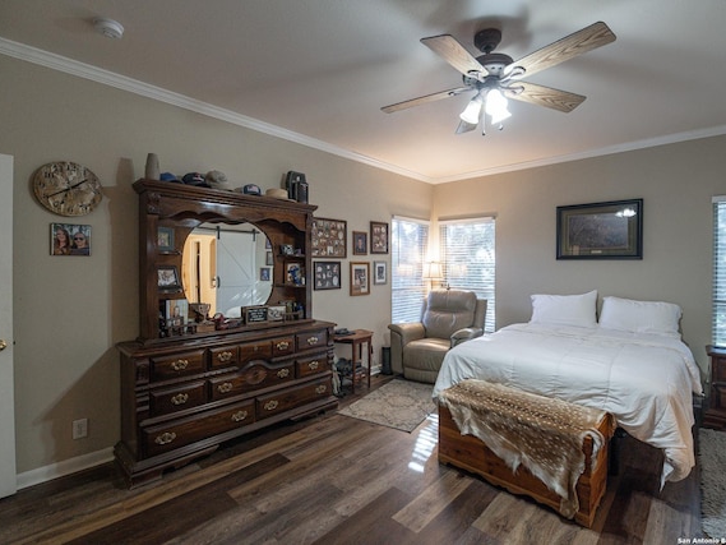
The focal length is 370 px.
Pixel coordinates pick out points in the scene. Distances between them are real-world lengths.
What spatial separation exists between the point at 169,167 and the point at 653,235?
4.77 metres

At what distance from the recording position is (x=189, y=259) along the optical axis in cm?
303

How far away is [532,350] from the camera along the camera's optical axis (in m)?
2.77

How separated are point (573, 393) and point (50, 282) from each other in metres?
3.54

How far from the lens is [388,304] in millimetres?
5020

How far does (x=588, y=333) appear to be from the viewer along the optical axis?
3.46 m

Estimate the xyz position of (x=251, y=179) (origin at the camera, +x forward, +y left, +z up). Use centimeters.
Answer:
(355, 105, 89)

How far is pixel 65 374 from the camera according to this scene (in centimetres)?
259

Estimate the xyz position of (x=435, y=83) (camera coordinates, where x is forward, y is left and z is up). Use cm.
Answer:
(270, -54, 140)

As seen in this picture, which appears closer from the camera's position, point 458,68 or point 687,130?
point 458,68

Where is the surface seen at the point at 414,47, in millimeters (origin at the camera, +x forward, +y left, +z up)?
(2263, -320, 1388)

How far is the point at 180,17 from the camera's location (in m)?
2.06

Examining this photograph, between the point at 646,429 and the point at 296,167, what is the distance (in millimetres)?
3596

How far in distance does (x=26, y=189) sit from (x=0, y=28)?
0.91 metres

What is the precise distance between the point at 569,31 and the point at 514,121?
1299mm

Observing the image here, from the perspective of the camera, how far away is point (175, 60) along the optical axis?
250 cm

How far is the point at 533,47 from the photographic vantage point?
88.0 inches

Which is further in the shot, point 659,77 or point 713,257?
point 713,257

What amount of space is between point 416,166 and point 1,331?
14.2 ft

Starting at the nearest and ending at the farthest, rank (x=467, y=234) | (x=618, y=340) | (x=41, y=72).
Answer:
(x=41, y=72), (x=618, y=340), (x=467, y=234)

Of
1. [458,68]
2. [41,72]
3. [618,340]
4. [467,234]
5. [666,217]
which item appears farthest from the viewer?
[467,234]

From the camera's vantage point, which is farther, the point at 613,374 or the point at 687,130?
the point at 687,130

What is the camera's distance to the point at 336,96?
2.95 metres
